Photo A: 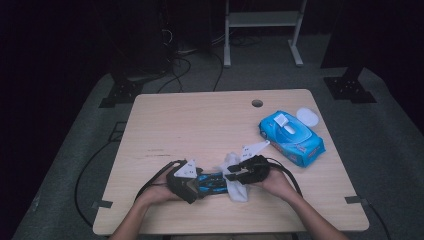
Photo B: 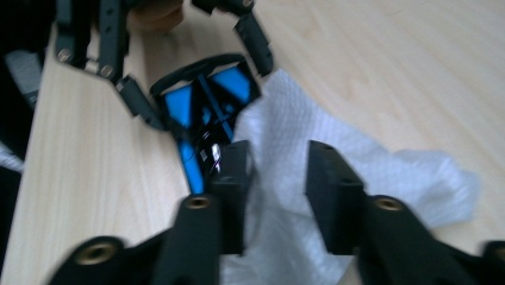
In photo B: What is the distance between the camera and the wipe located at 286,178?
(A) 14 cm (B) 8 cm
(A) 14 cm
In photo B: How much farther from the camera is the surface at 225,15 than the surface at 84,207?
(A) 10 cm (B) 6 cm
(A) 10 cm
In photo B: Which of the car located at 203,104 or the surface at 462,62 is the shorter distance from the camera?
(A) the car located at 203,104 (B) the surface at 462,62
(A) the car located at 203,104
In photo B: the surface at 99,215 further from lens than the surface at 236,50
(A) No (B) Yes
(A) No
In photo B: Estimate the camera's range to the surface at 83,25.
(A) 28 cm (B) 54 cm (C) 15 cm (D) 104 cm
(C) 15 cm
